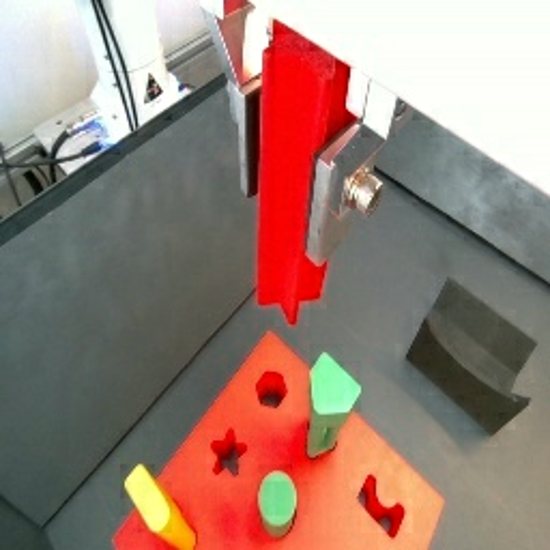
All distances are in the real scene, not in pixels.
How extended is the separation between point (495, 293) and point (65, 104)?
929 millimetres

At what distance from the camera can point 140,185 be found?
41.5 centimetres

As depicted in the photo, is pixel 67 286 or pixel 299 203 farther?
pixel 67 286

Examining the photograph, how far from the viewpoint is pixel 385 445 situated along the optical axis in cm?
35.4

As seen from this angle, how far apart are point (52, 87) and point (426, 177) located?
805 mm

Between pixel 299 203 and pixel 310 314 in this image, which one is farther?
pixel 310 314

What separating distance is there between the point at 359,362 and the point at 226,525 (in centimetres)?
23.1

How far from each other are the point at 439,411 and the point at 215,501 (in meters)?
0.285

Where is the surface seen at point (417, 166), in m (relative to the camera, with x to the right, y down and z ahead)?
(0.264, -0.147, 0.591)

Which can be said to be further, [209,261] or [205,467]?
[209,261]

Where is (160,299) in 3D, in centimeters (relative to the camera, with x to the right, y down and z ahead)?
(-13.9, 2.1, 43.0)

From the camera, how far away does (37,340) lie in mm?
358

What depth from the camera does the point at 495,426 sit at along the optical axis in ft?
1.295

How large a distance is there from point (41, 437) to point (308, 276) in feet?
1.149

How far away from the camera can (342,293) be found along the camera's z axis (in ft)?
1.667

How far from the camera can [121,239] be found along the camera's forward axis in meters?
0.404

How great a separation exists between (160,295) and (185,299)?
35mm

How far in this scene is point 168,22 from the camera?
0.887m

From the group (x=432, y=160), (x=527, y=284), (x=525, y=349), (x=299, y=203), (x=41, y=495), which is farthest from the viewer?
(x=432, y=160)

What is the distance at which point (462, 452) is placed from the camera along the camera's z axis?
39.8 cm

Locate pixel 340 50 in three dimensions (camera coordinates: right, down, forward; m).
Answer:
(0.017, -0.040, 0.079)

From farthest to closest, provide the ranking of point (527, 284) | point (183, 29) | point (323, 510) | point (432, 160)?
point (183, 29) → point (432, 160) → point (527, 284) → point (323, 510)

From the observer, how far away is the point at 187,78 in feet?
3.070
